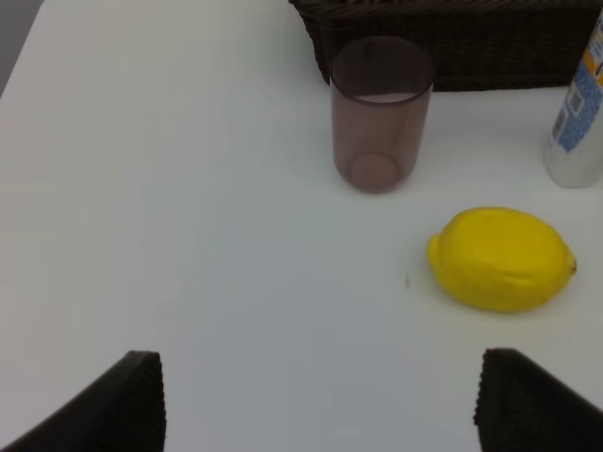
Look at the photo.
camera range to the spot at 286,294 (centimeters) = 40.1
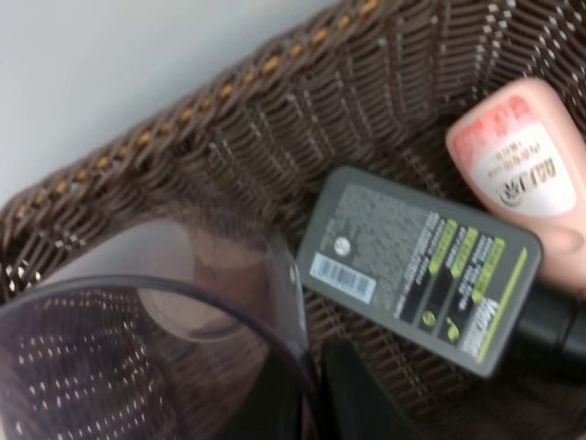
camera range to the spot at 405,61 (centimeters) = 26.2
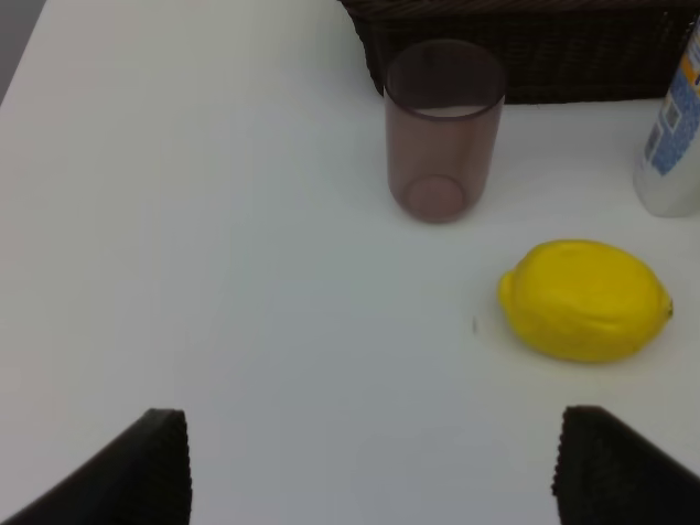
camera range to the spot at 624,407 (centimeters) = 35.8
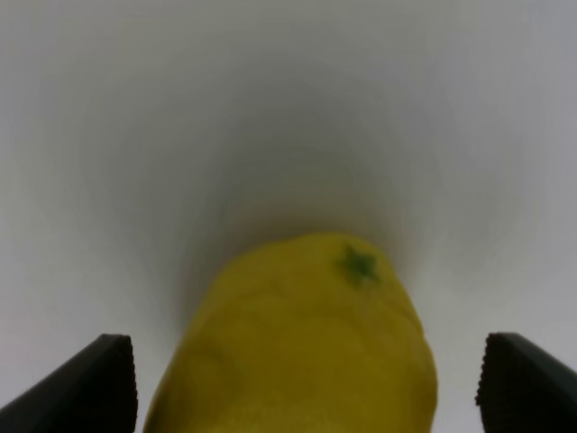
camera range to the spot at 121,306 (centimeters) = 15.8
